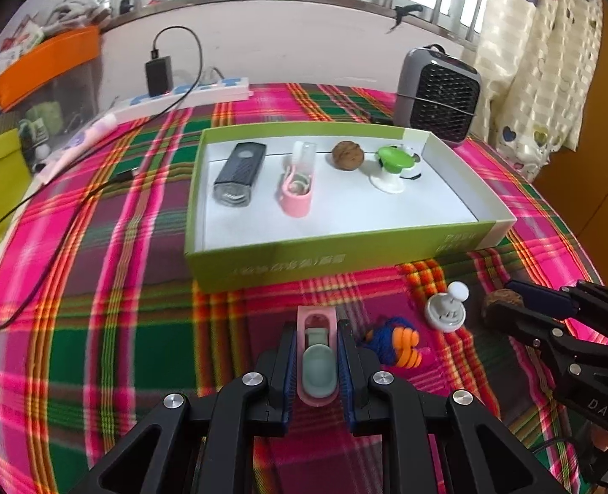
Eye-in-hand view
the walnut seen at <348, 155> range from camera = 22 centimeters
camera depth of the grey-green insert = 10 centimeters
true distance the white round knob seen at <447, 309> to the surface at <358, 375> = 8 centimeters
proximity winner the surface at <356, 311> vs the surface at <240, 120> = The surface at <356, 311>
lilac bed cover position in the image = Not in frame
